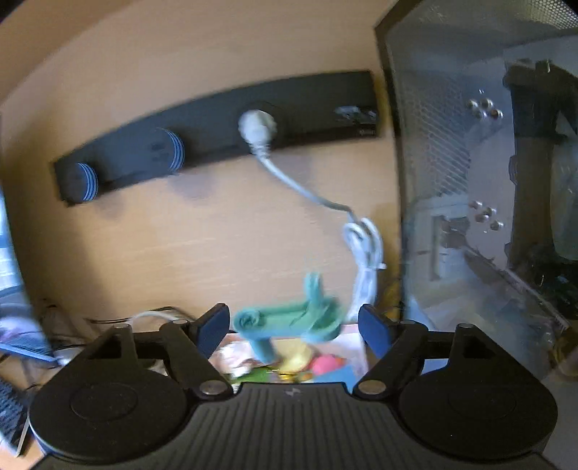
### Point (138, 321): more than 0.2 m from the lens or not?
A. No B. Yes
B

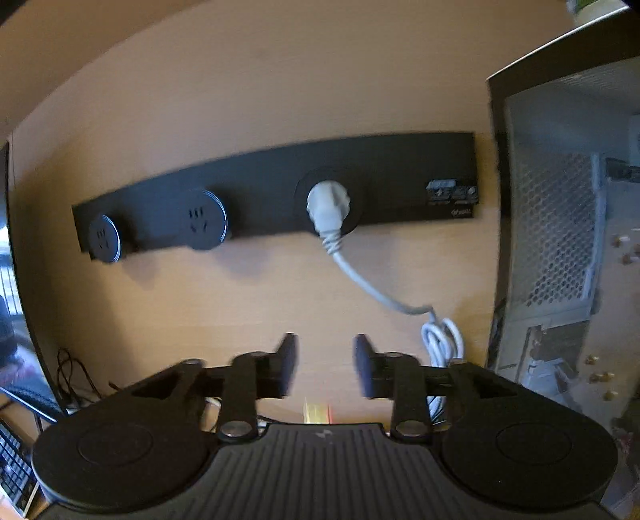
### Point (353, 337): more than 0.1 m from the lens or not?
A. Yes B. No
A

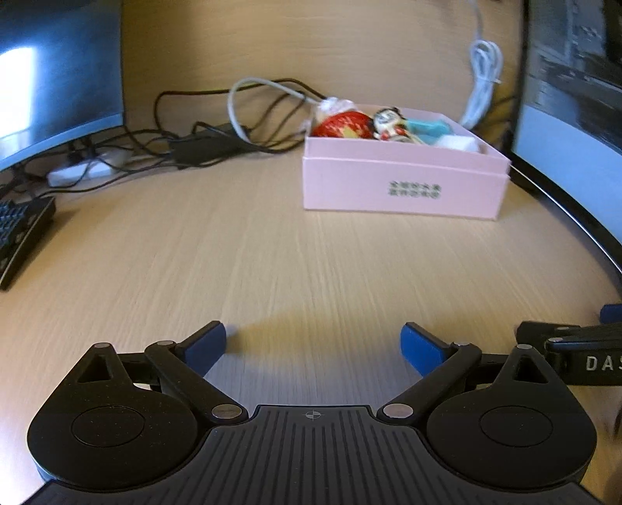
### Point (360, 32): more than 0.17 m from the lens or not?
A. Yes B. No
A

